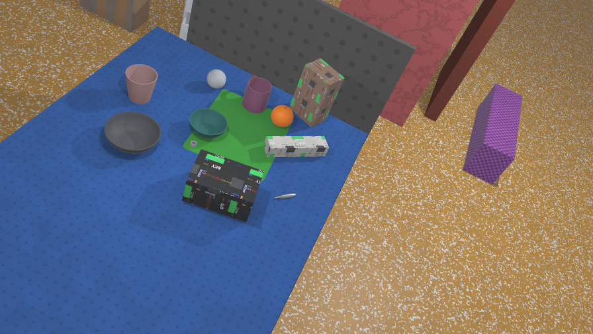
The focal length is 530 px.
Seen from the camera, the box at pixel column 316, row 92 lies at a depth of one hundred fifty-one centimetres.
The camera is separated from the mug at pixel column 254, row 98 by one hundred fifty-one centimetres.
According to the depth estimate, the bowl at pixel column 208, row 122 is one hundred forty-six centimetres from the camera.
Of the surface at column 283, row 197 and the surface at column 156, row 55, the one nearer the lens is the surface at column 283, row 197.
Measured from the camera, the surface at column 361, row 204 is two hundred thirty centimetres away.
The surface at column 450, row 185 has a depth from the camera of two hundred fifty-six centimetres.
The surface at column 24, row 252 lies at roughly one hundred seven centimetres from the camera.
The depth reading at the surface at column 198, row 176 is one hundred twenty-three centimetres.
